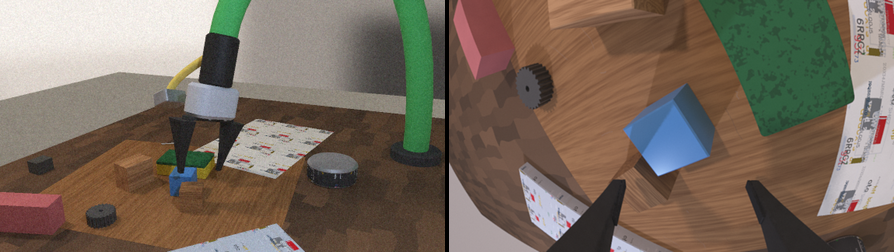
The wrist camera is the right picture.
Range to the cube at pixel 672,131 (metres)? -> 0.110
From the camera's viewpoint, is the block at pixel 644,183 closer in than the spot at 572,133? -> yes
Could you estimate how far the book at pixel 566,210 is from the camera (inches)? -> 8.9
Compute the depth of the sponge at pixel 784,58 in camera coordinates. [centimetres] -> 8.6
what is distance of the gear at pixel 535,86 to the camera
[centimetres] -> 15.2
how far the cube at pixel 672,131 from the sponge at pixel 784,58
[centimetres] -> 6.9
